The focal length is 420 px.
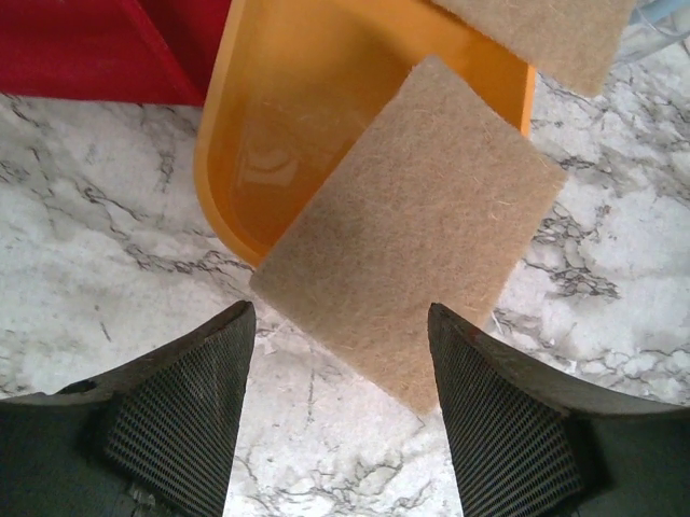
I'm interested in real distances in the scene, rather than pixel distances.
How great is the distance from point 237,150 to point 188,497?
193 mm

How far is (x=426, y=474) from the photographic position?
0.868 feet

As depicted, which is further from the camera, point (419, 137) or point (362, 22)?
point (362, 22)

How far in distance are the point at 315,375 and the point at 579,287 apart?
0.21m

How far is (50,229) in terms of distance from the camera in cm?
21.2

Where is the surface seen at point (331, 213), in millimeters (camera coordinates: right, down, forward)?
(-6, -20, 182)

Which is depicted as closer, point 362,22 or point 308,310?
point 308,310

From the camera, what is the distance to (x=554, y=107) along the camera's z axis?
32.5 centimetres

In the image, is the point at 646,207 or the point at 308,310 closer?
the point at 308,310

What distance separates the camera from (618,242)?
333mm

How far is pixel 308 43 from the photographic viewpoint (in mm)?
263

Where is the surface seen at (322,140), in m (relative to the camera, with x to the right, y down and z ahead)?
(-0.014, -0.074, 0.262)

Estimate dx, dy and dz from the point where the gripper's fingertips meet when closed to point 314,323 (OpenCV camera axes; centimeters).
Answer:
(-0.6, 0.8, 2.4)

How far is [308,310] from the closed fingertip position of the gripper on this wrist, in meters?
0.03

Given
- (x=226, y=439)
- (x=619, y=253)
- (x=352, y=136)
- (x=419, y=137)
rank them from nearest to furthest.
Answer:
(x=226, y=439) → (x=419, y=137) → (x=352, y=136) → (x=619, y=253)

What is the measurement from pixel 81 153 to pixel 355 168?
0.483 ft

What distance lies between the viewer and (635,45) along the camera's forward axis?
1.003ft

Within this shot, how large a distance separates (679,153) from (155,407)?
45.3 cm

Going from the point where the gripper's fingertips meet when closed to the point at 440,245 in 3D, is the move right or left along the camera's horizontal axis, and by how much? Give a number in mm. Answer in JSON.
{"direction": "right", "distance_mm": 50}

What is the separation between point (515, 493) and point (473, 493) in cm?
2.5

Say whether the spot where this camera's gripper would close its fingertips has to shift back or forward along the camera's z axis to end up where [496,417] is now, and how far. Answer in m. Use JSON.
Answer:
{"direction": "back", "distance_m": 0.069}

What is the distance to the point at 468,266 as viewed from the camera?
0.20 meters

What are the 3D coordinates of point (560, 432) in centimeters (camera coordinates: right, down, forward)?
(2.9, 2.3, 5.6)

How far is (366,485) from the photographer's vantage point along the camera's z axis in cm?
25.2

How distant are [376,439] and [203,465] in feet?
0.58

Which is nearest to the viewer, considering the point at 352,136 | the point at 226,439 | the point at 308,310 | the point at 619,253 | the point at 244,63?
the point at 226,439

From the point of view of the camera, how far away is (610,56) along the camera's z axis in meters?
0.24
